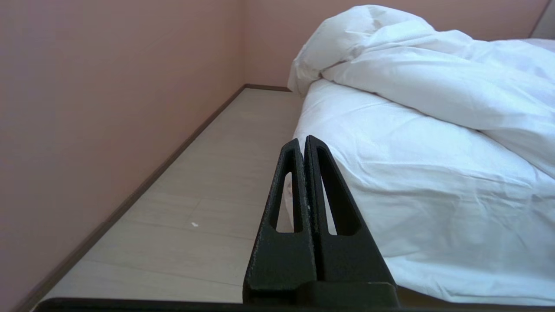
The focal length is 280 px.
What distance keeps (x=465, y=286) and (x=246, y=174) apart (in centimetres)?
101.9

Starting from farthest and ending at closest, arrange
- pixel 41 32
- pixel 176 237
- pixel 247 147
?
pixel 247 147 > pixel 176 237 > pixel 41 32

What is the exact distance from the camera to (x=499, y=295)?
1.717 feet

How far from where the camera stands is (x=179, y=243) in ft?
3.279

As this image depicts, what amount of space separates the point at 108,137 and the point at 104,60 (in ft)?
0.862

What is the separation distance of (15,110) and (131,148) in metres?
0.461

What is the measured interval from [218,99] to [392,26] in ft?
4.861

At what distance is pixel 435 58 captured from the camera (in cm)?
64.9

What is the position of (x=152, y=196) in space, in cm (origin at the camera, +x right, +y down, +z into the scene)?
(-54.2, 15.9, 122.0)

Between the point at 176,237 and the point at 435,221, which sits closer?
the point at 435,221

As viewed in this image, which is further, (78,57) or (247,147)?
(247,147)

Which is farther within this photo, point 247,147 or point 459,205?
point 247,147

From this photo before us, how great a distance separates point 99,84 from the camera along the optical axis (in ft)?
3.059

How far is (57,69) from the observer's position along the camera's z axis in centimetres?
77.7

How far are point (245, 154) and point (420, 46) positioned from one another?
1.051 m

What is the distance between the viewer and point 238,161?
4.932ft

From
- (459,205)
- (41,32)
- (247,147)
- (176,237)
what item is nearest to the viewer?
(459,205)

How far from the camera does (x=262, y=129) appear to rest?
6.149 feet

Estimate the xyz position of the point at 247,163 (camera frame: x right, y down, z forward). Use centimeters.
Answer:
(-15.9, 1.5, 149.8)

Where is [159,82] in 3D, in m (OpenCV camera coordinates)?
(-0.538, -0.351, 1.277)

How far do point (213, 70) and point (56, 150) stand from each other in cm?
122.9

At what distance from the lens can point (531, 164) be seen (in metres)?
0.474

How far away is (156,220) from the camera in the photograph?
3.588 feet
